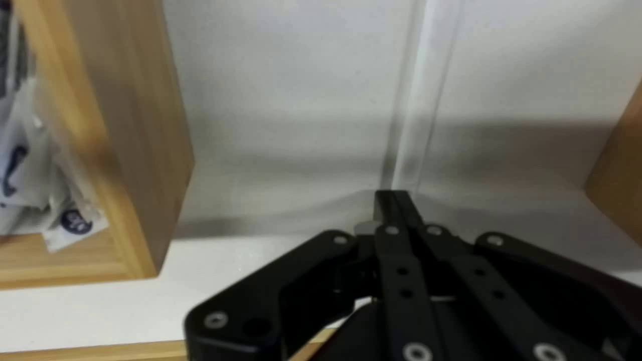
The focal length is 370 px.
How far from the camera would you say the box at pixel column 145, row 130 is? 9.8 centimetres
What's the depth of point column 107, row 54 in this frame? 7.8 centimetres
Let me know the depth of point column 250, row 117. 14.5 centimetres
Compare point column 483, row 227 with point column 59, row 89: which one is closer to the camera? point column 59, row 89
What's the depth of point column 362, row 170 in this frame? 16.4 centimetres
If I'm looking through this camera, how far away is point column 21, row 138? 8.4 centimetres
